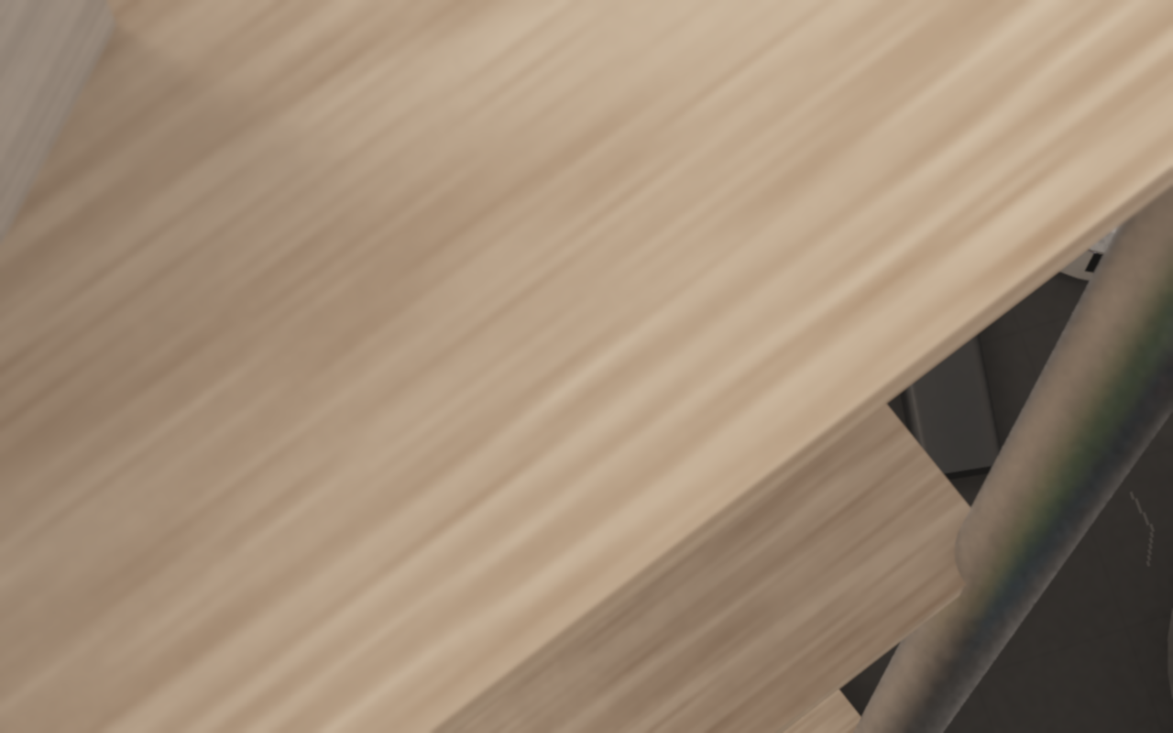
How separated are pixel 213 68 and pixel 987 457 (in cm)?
54.5

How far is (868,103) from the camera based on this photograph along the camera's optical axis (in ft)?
1.109

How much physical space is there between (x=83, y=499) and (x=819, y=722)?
1.755 ft

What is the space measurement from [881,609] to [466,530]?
0.270 metres

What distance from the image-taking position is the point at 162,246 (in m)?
0.335

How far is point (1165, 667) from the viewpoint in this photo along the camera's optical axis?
0.865 m

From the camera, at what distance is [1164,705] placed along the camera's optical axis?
86.3cm

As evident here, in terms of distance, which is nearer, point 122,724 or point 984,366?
point 122,724

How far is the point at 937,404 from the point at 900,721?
5.44 inches

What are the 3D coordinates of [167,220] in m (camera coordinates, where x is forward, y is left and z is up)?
(0.336, 0.038, 0.013)

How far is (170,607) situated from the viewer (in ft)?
1.076

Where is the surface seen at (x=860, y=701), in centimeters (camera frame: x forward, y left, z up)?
(86.4, -6.4, -7.8)

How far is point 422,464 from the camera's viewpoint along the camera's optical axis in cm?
33.1

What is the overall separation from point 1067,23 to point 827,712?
1.720 ft

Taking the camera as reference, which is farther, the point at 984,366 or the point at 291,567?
the point at 984,366

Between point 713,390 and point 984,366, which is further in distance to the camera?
point 984,366

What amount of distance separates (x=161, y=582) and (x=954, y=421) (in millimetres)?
554

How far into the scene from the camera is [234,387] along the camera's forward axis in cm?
33.2

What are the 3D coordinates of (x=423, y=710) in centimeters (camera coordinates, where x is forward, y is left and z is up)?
(32.6, 1.4, -3.0)

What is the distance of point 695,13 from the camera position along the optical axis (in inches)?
13.38

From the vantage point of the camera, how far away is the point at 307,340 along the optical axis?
0.333 metres
